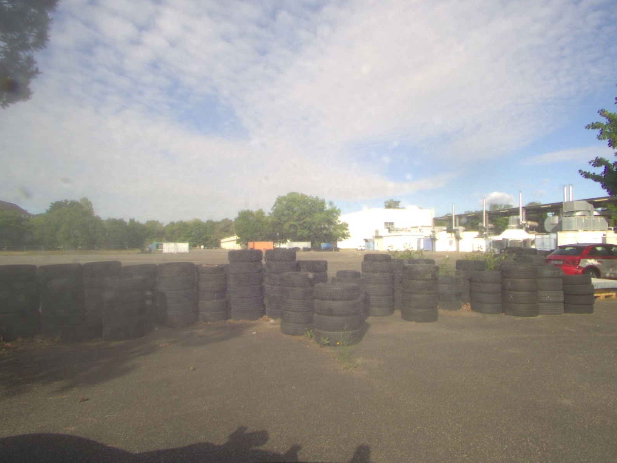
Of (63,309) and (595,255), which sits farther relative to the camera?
(595,255)

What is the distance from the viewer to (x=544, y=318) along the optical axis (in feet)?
25.7

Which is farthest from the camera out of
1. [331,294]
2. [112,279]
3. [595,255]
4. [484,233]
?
[484,233]

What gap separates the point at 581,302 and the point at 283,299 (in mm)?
6583

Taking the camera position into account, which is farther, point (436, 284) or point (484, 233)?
point (484, 233)

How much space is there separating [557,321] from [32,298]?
956cm

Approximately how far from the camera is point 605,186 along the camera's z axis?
11466 mm

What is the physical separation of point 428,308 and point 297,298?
2701 millimetres

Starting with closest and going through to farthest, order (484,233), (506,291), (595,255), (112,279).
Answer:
(112,279)
(506,291)
(595,255)
(484,233)

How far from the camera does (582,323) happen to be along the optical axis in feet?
23.8

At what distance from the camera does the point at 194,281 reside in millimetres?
6898

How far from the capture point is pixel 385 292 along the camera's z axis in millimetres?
7573

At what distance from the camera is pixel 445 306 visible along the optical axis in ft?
28.2

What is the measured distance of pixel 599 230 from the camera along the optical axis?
49071mm

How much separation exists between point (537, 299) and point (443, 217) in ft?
245

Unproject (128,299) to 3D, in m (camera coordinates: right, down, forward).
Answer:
(-2.81, 1.02, 5.80)

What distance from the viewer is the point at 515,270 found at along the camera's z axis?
26.4 feet

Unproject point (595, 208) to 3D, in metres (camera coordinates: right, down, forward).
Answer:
(39.29, -3.06, 53.01)

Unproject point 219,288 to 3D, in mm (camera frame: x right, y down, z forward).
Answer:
(-1688, 1033, 7094)

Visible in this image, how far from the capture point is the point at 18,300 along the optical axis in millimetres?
5986

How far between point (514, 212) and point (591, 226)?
1760cm

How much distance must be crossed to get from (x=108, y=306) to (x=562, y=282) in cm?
886

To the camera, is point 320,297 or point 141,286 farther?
point 141,286
